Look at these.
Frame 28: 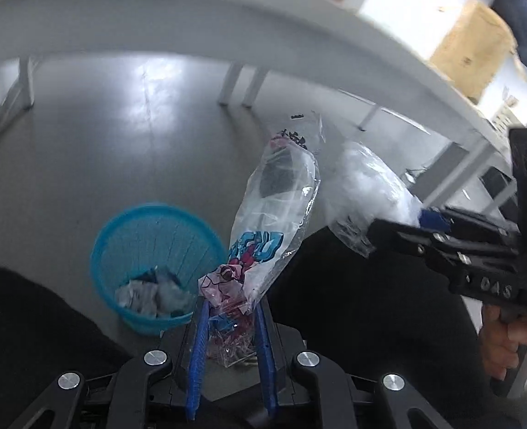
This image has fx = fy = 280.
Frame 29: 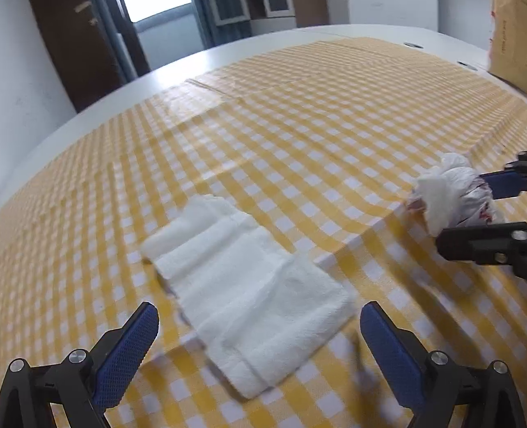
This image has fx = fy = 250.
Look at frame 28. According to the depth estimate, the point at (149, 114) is 118 cm from the camera.
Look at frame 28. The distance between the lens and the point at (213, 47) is 15 cm.
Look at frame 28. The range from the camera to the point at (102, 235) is 48 cm.
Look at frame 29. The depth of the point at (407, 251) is 13 cm.
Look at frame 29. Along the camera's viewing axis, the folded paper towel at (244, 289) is 13 cm out.
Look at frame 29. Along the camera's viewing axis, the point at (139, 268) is 16 cm out.
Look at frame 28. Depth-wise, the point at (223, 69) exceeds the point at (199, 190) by 78 cm.
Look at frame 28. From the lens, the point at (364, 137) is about 195 cm away.
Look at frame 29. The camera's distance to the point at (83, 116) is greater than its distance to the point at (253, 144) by 34 cm.
